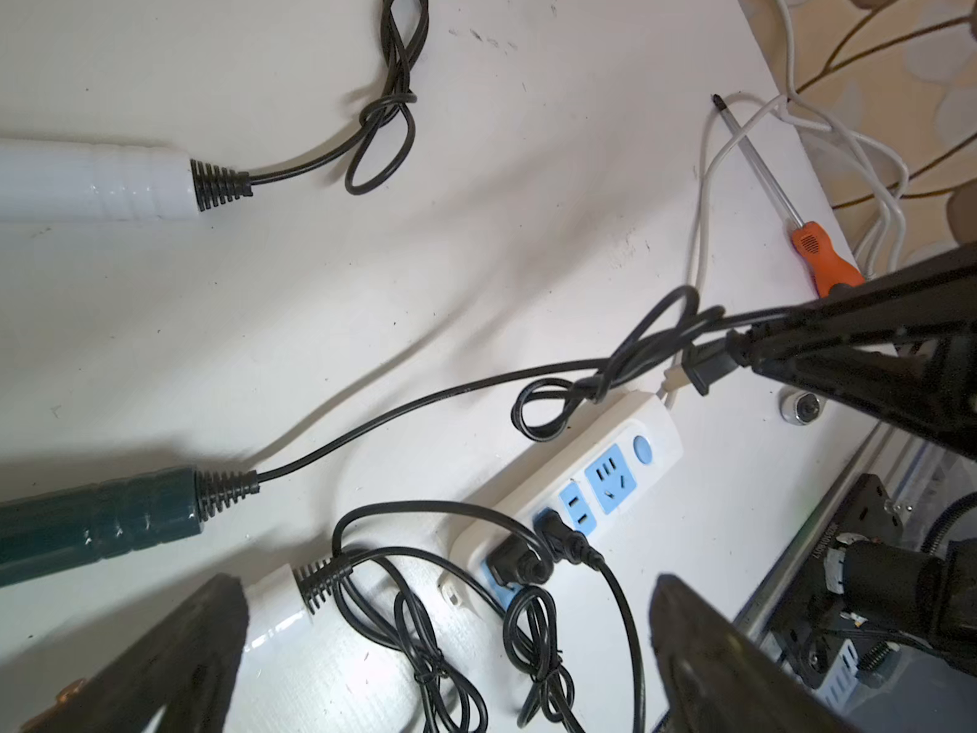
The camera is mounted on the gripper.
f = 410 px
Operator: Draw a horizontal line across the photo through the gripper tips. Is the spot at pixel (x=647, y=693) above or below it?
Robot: below
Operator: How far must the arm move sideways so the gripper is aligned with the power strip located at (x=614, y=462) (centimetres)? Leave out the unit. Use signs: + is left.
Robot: -11.6
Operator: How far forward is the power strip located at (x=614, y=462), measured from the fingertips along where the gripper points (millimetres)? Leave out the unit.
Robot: 161
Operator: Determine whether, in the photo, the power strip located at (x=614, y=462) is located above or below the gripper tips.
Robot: above
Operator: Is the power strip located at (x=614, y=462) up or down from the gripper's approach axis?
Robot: down
